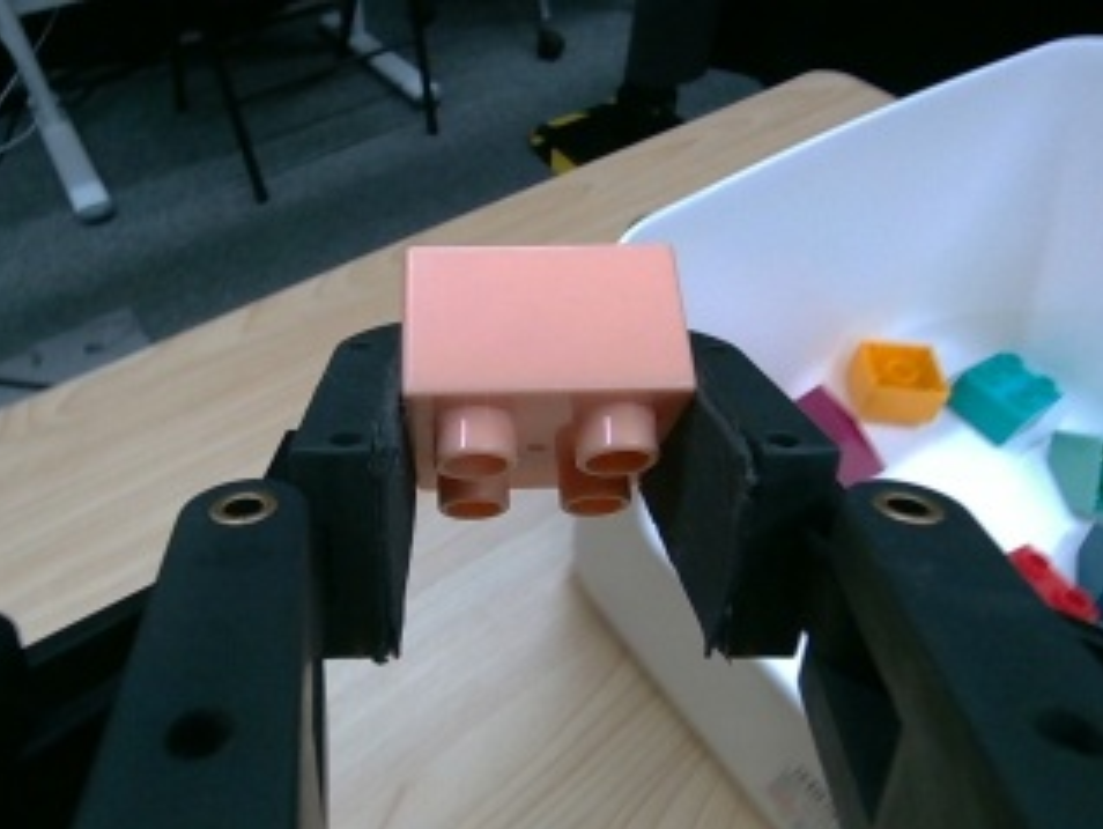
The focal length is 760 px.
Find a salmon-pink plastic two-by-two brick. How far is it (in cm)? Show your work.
Location: (549, 369)
Edges: (404, 383), (691, 383)
Apparent size = 691 − 404 = 287 px
Real size ≈ 3.4 cm
Depth = focal length × real size / apparent size = 760 × 3.4 / 287 = 9.0 cm
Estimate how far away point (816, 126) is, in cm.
51.6
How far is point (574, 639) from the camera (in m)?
0.282
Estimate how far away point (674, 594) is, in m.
0.214
